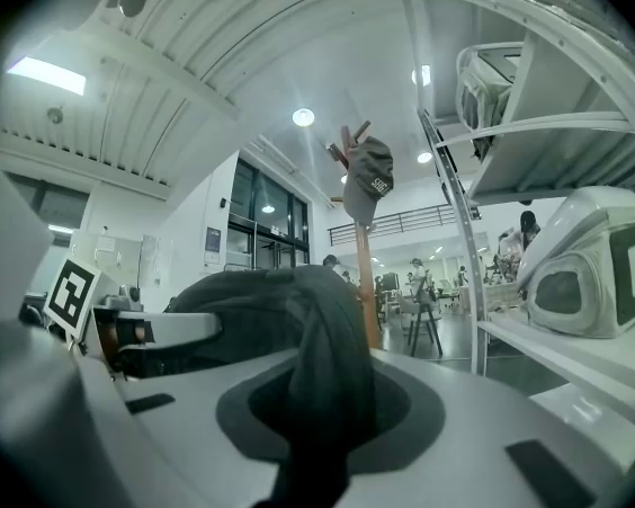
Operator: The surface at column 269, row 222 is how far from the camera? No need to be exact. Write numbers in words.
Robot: Fifteen feet.
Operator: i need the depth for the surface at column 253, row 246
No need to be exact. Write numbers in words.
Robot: Thirteen feet.
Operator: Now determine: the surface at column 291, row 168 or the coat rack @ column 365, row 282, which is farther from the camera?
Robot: The surface at column 291, row 168.
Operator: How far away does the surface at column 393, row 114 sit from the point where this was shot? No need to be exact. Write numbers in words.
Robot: Eleven feet.
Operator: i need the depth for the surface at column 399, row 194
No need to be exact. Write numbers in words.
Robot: Eighteen feet.
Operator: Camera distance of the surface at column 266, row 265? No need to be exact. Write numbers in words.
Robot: Fourteen feet.
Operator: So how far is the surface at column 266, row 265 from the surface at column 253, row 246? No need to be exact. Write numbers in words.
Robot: Two feet.
